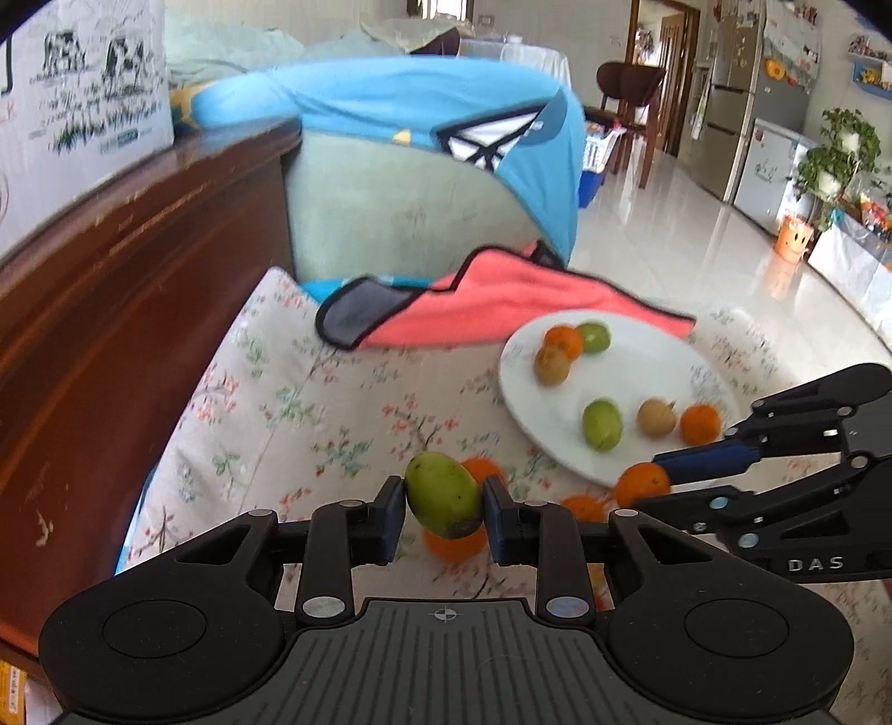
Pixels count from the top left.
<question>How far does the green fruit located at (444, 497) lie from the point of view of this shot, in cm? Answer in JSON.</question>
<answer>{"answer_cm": 14}</answer>
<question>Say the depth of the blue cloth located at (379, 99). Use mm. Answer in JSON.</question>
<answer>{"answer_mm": 328}</answer>
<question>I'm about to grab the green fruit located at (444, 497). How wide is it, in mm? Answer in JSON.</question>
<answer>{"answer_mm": 24}</answer>
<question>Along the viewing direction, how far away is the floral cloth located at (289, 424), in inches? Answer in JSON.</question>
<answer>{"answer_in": 11}</answer>
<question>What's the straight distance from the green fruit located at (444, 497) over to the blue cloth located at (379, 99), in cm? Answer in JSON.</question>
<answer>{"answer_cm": 37}</answer>
